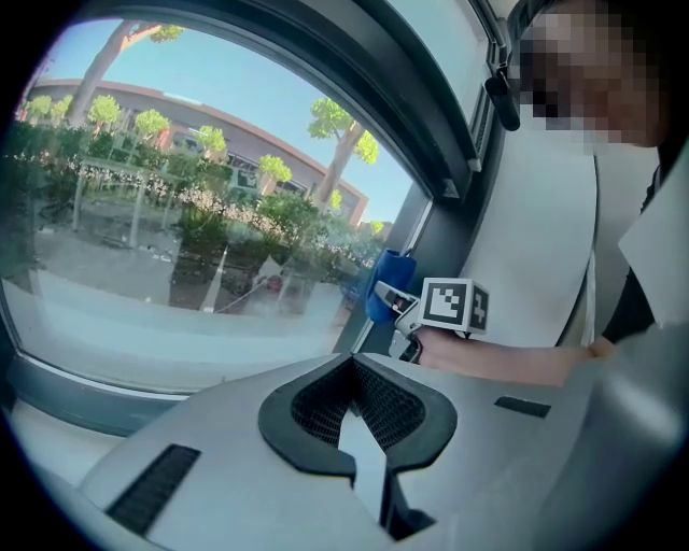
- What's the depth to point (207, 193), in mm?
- It's roughly 163 millimetres from the lens.
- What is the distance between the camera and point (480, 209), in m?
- Looks like 0.287 metres.
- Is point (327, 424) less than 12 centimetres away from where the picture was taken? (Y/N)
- Y.
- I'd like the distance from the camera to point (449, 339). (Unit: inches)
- Close to 7.3 inches.
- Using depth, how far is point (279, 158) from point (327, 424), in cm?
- 29.0 centimetres or so.
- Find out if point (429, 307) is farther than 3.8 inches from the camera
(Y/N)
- Y.
